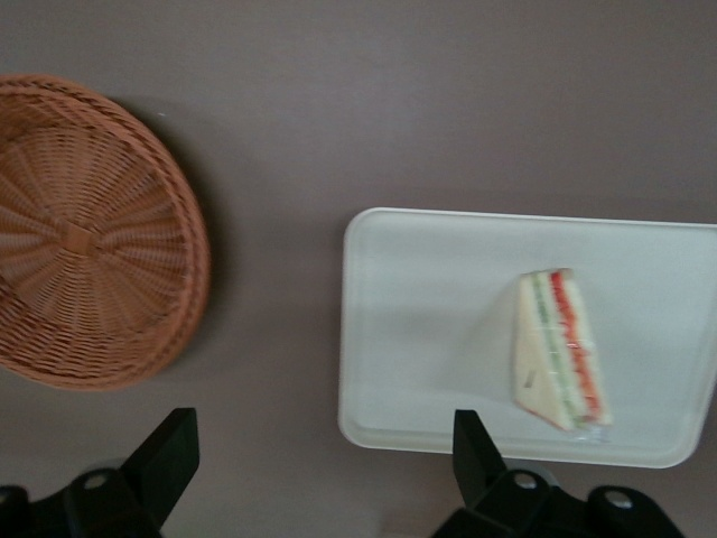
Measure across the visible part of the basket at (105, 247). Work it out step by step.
Real span ≈ 27.4 cm
Edge pixels: (104, 98), (104, 389)
Span in the image = 389 - 98 = 291 px
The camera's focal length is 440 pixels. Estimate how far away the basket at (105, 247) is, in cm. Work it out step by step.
Depth = focal length · real span / span in the image = 440 · 27.4 / 291 = 41.4 cm
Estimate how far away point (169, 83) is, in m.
0.401
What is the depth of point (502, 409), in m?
0.469
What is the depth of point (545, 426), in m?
0.471
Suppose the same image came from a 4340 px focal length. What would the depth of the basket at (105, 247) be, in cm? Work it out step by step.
Depth = focal length · real span / span in the image = 4340 · 27.4 / 291 = 408.6 cm
